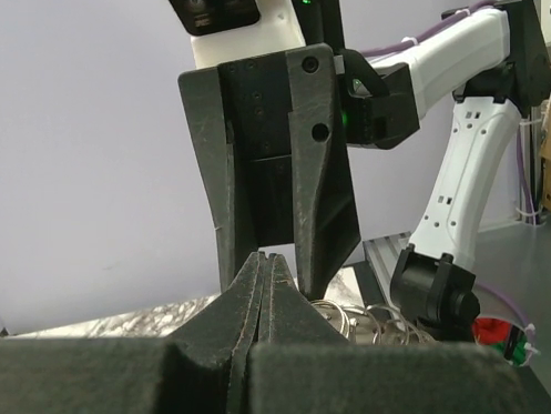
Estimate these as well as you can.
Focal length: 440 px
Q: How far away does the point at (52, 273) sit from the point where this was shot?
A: 84.4 cm
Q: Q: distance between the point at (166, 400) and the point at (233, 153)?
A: 17.1 cm
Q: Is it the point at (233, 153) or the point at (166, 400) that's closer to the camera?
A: the point at (166, 400)
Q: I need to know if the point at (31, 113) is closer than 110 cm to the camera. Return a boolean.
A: true
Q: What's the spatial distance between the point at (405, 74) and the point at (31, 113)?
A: 63.0 cm
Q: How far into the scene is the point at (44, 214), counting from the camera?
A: 79.3 cm
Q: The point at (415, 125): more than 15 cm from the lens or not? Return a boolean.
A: true
